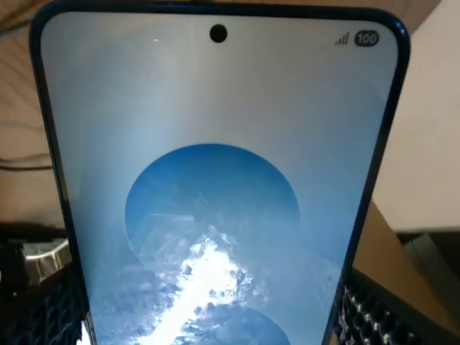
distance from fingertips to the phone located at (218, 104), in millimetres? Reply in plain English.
The straight-line distance between the gripper tips and the phone located at (218, 104) is 56 mm.
